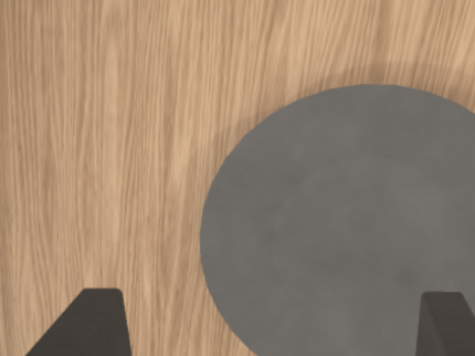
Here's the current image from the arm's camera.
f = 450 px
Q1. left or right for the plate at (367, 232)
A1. right

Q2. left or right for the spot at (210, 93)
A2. left

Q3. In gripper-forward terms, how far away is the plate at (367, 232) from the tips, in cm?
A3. 20.4

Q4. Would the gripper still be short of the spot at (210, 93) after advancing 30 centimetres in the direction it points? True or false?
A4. false

